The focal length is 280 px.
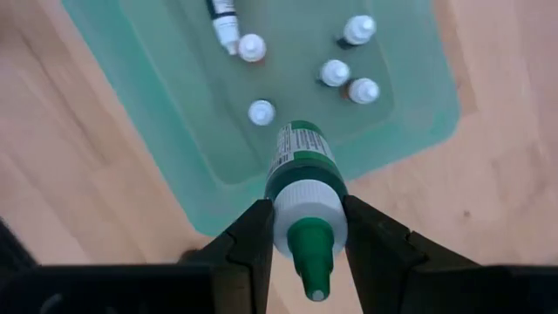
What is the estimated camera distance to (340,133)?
23.8cm

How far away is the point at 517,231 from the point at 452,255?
29.5 centimetres

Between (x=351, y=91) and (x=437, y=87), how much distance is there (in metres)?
0.088

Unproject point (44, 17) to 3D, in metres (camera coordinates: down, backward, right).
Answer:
(-0.101, -0.199, -0.167)

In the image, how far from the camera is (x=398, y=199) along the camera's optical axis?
258 mm

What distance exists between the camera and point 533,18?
0.222 metres

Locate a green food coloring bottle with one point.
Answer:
(300, 153)

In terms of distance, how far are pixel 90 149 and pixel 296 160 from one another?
20.0 centimetres

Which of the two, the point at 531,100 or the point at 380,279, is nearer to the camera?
the point at 380,279

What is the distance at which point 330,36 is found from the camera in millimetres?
216

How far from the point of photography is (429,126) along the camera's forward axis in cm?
24.1

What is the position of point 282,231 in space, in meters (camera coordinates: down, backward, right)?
(0.023, -0.091, 0.001)

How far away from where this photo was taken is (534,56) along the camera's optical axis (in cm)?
23.0

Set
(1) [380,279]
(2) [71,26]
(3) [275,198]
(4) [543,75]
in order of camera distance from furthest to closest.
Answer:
(4) [543,75] → (2) [71,26] → (3) [275,198] → (1) [380,279]

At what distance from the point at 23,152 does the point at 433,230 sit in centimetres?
36.6

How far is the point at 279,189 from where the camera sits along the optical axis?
0.101m

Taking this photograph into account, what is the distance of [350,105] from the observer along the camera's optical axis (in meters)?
0.232

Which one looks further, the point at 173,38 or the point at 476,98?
the point at 476,98
